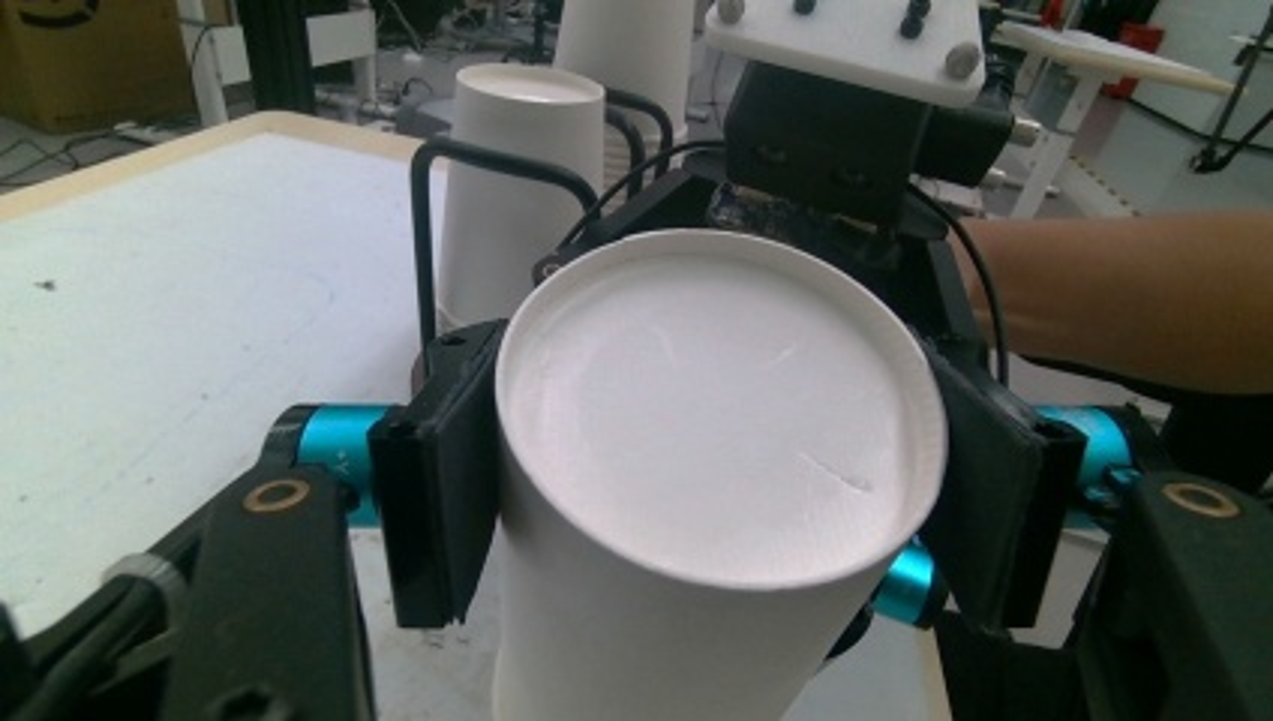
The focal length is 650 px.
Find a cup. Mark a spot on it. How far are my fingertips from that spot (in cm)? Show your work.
Where the fingertips would meet: at (692, 403), depth ≈ 11.4 cm
Cup: at (722, 419), depth ≈ 8.3 cm
Forward = object depth − fingertip depth = 8.3 − 11.4 = -3.1 cm
Right of the fingertips ≈ 0.1 cm
Down from the fingertips ≈ 0.0 cm
Straight-line distance = √(forward² + right² + down²) = √((-3.1)² + 0.1² + 0.0²) = 3.1 cm
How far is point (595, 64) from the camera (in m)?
0.292
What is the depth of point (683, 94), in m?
0.315
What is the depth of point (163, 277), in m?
0.353
